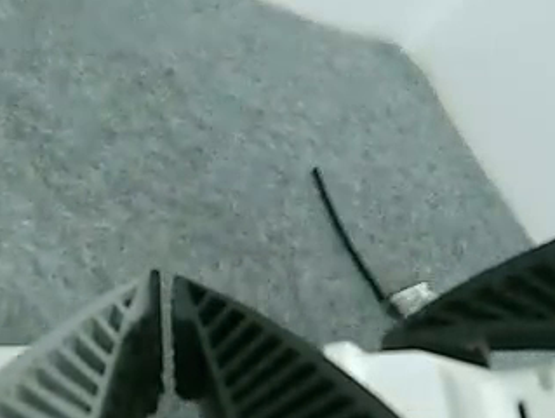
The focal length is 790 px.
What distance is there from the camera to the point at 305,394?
0.097 meters

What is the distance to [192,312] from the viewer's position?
0.117m

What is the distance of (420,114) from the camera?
529 mm

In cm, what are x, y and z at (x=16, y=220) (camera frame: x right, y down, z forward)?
(-9.1, 0.4, 27.0)

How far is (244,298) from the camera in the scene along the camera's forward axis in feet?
1.109

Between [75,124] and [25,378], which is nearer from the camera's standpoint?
[25,378]

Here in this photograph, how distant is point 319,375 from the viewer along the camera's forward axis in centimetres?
9.9

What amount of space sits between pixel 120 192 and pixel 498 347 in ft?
0.730

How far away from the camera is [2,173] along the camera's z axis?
10.70 inches

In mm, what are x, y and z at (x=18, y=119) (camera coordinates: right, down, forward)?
(-96, -33, 284)

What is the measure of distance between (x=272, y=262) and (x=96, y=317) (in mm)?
246

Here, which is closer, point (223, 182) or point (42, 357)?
point (42, 357)

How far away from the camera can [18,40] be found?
296mm

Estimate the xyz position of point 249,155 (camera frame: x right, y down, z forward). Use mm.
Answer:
(-13, -25, 375)

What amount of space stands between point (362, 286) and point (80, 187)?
0.169m

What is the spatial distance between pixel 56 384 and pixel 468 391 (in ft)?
0.171

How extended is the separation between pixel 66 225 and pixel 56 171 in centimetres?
2.1

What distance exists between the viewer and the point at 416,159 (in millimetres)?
501

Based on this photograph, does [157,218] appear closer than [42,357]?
No

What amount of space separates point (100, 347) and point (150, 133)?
0.229 meters

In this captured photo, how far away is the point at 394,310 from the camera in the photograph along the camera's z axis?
42.0 cm
